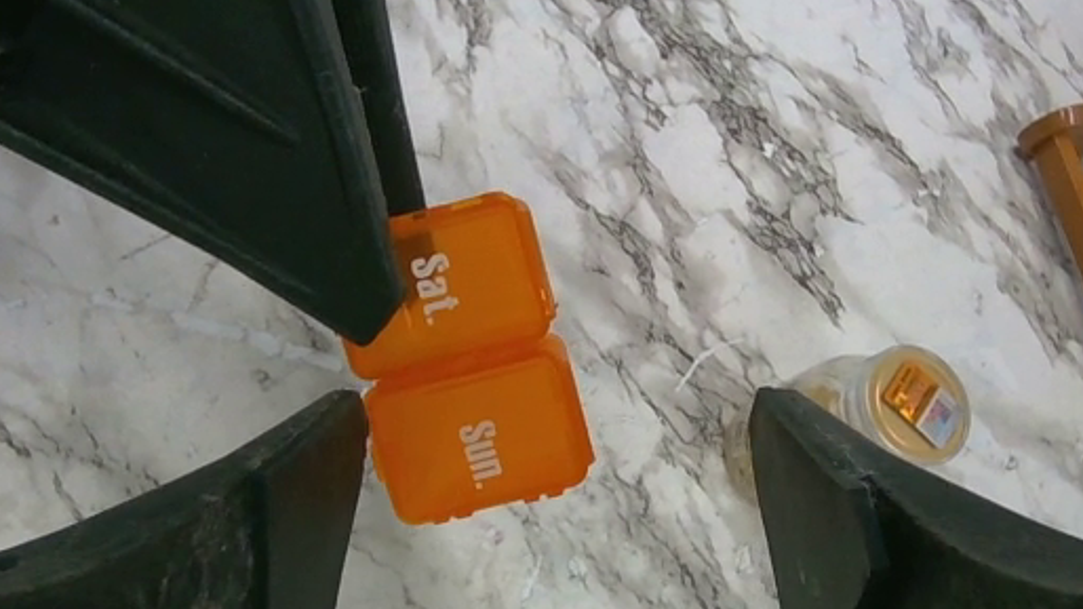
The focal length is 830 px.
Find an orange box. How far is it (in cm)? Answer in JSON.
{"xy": [496, 435], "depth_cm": 15.3}
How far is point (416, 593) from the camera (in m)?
0.29
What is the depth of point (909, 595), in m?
0.08
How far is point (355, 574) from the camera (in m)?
0.28
